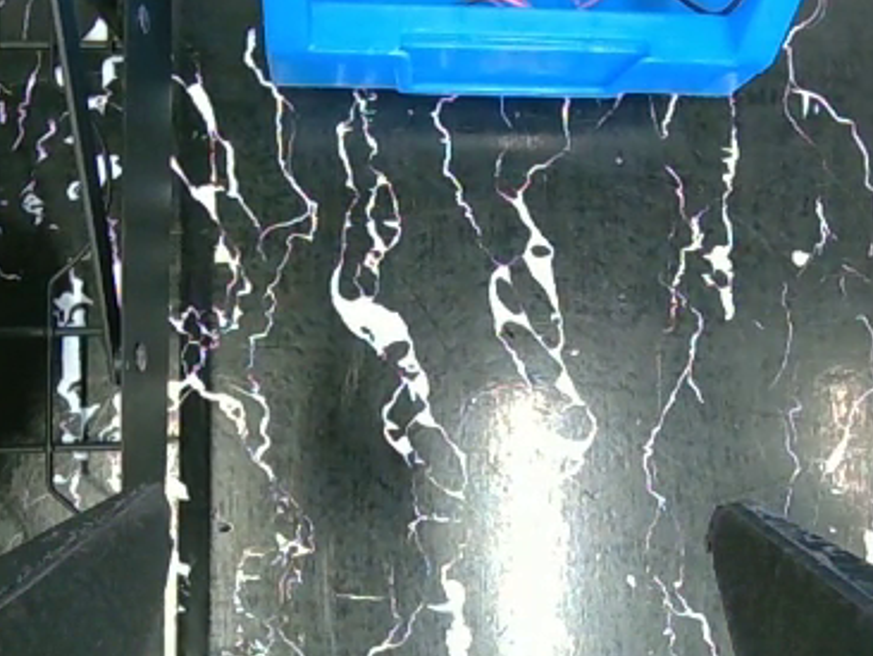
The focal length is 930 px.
Query: How far forward must the end effector still travel before its fingertips draw level with the blue bin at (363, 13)? [millimetres] No need to be exact.
Result: 173 millimeters
Query: Left/right offset of the blue bin with respect to the end effector? [millimetres] No need to be exact.
Result: 26 millimeters to the left
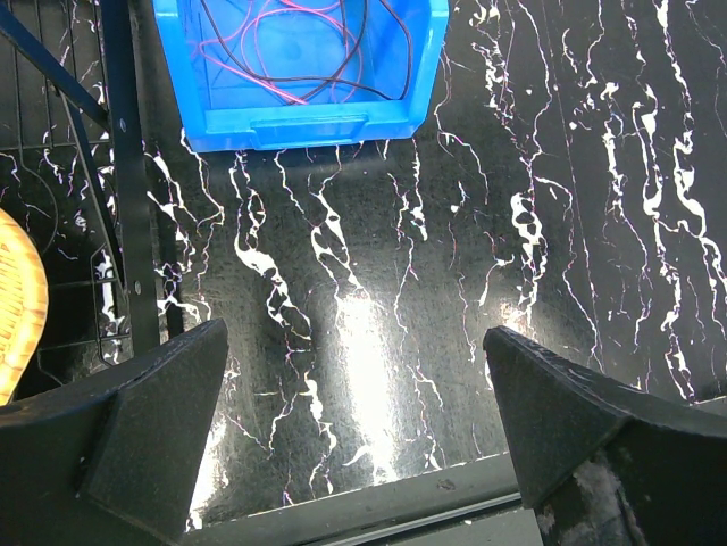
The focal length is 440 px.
Query: How far forward must the end effector still travel before its fingertips draw level with the blue bin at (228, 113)? [millimetres] No need to be exact.
Result: 165 millimeters
Query: Left/right offset of the blue bin with respect to the end effector? [millimetres] No need to be exact.
Result: 81 millimeters to the left
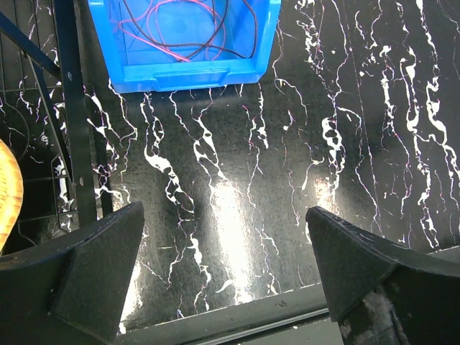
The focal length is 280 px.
Query: How far forward must the end effector still travel before its fingertips draw level with the blue bin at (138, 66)? [millimetres] No need to be exact.
Result: 162 millimeters
Query: Left/right offset of the blue bin with respect to the end effector? [millimetres] No need to be exact.
Result: 85 millimeters to the left
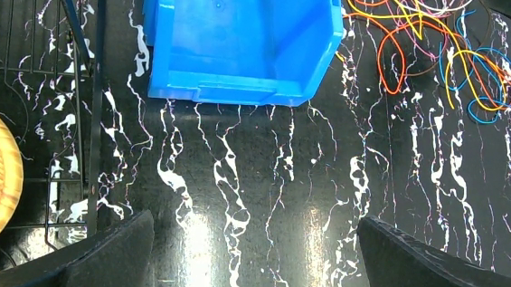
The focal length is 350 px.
Query: How far forward must the end effector still travel before its fingertips draw level with the blue bin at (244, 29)? [millimetres] No need to be exact.
Result: 288 millimeters
Query: Left/right offset of the blue bin with respect to the end effector? [millimetres] No need to be exact.
Result: 20 millimeters to the left
